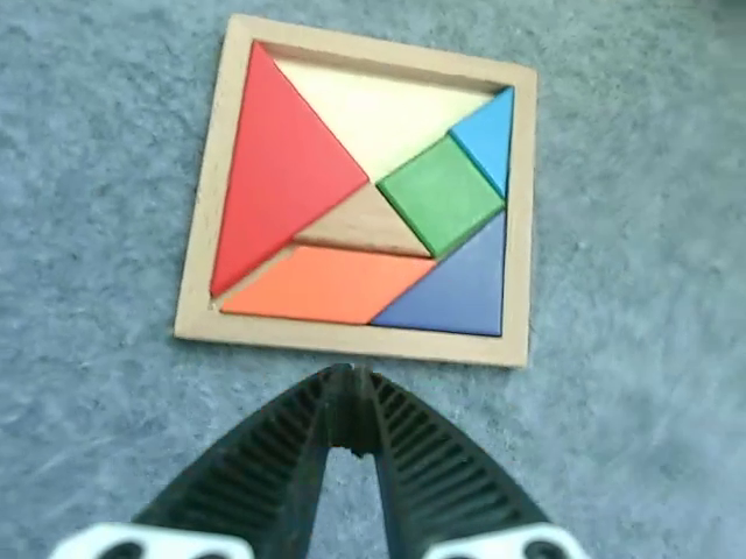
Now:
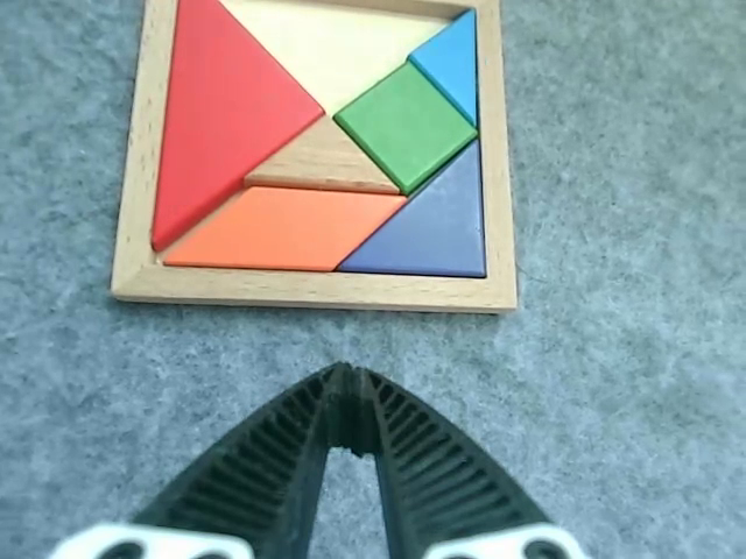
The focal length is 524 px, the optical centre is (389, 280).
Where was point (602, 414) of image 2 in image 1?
[597, 462]
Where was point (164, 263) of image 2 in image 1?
[221, 310]
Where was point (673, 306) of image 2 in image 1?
[672, 368]
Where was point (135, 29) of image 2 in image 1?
[206, 93]
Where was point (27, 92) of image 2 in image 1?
[108, 147]
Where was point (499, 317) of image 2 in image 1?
[510, 371]
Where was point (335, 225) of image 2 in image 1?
[369, 283]
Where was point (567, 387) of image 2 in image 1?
[567, 437]
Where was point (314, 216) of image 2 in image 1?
[352, 273]
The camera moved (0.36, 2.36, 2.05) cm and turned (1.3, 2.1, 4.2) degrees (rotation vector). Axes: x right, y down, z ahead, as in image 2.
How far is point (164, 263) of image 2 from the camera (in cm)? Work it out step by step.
Match in image 1: (221, 310)
Lens distortion: small
Corrected for the turn = (221, 310) rotated by (-1.3, -2.1, -4.2) degrees = (202, 336)
Disparity in y = 336 - 263 = 73 px
Pixels from centre = 336 - 280 = 56 px
Depth = (focal length * move down - pixels from centre * move ahead) / disparity = (524 * 2.36 - 56 * 2.05) / 73 = (1236.64 - 114.8) / 73 = 1121.84 / 73 = 15.4 cm
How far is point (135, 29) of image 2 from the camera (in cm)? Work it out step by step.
Match in image 1: (206, 93)
Lens distortion: small
Corrected for the turn = (206, 93) rotated by (-1.3, -2.1, -4.2) degrees = (173, 118)
Disparity in y = 118 - 29 = 89 px
Pixels from centre = 118 - 280 = -162 px
Depth = (focal length * move down - pixels from centre * move ahead) / disparity = (524 * 2.36 - (-162) * 2.05) / 89 = (1236.64 - (-332.1)) / 89 = 1568.74 / 89 = 17.6 cm
